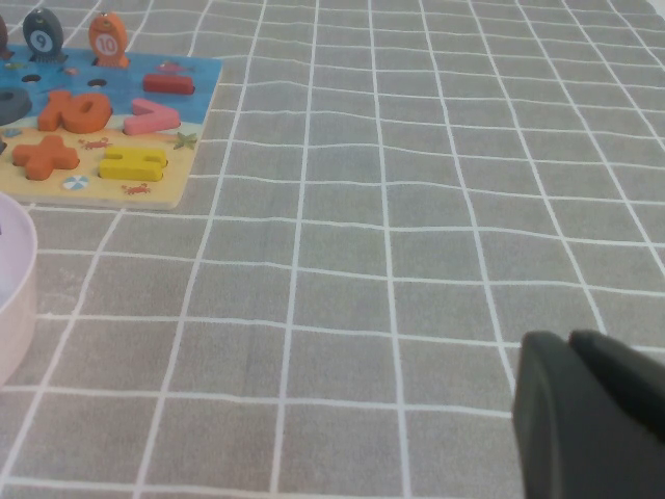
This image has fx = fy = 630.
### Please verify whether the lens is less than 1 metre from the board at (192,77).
Yes

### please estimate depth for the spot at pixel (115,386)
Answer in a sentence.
From the lens, the spot at pixel (115,386) is about 0.265 metres away.

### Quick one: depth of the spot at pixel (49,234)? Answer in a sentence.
The estimated depth of the spot at pixel (49,234) from the camera is 0.339 metres.

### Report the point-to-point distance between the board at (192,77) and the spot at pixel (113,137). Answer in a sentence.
The vector from the board at (192,77) to the spot at pixel (113,137) has a length of 0.095 metres.

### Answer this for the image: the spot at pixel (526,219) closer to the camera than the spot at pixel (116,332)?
No

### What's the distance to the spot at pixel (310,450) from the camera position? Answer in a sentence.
Seen from the camera, the spot at pixel (310,450) lies at a depth of 0.243 metres.

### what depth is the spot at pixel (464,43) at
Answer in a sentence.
The distance from the camera to the spot at pixel (464,43) is 0.541 metres.

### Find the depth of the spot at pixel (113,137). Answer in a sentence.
The spot at pixel (113,137) sits 0.398 metres from the camera.

